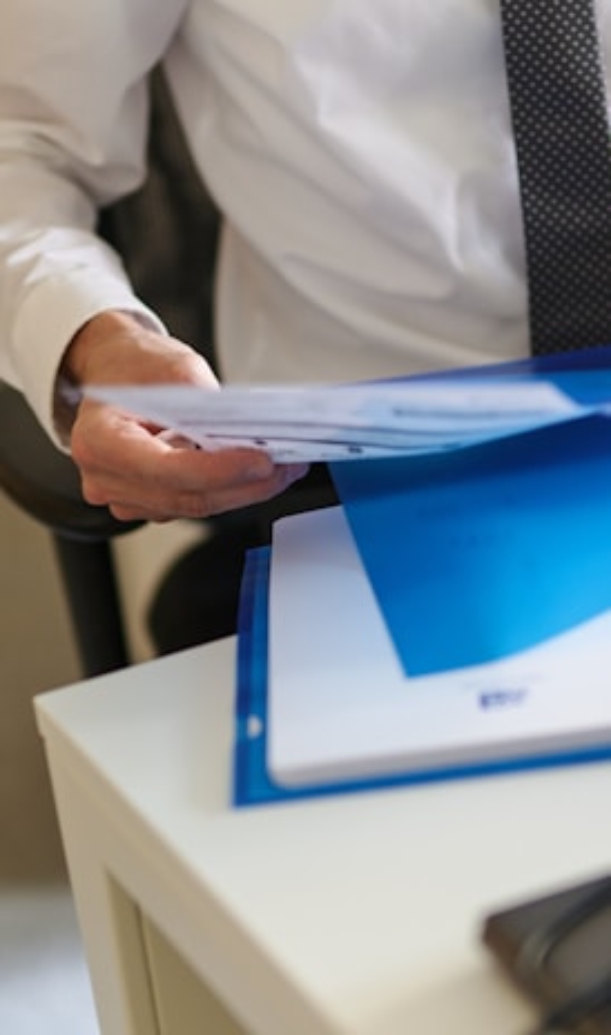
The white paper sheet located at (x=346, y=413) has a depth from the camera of 1.18 m.
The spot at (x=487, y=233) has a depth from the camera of 1.65 m.
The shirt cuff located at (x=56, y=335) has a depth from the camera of 1.61 m.
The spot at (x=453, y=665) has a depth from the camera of 1.21 m.
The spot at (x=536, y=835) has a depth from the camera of 1.13 m.
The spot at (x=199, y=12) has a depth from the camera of 1.70 m.
